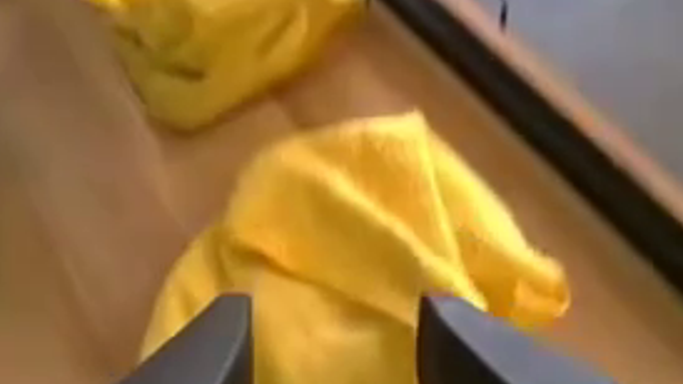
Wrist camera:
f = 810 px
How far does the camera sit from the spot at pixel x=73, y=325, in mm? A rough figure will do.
I'd say 403 mm.
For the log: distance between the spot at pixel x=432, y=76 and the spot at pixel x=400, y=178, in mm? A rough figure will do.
About 96 mm.
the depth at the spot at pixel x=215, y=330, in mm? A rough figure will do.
90 mm.
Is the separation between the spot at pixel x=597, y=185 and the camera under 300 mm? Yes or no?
no
